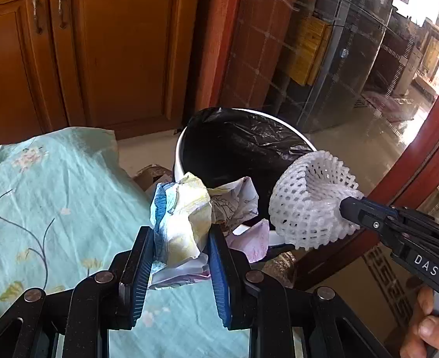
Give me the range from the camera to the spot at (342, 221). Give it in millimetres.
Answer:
about 180 millimetres
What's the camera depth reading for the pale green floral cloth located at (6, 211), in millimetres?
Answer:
about 192 millimetres
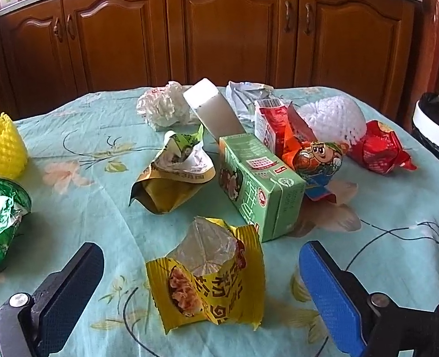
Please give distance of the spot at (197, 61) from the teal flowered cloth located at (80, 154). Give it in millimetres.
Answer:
about 737 millimetres
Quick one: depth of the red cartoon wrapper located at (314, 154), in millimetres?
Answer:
about 204 millimetres
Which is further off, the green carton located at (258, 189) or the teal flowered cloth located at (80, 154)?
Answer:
the teal flowered cloth
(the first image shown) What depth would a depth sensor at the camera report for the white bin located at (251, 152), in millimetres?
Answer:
about 378 millimetres
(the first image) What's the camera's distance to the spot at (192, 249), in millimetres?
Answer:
about 104 millimetres
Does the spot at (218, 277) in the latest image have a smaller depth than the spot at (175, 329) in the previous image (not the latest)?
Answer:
yep
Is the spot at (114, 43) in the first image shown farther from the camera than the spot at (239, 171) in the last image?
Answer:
yep
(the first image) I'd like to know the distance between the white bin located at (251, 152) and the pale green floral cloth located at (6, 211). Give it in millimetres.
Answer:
about 353 millimetres
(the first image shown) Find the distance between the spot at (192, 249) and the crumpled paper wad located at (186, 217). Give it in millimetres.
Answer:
about 15 millimetres
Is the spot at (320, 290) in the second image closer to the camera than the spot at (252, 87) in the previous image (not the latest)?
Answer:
yep
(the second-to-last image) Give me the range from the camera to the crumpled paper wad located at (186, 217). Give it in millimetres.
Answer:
about 107 millimetres
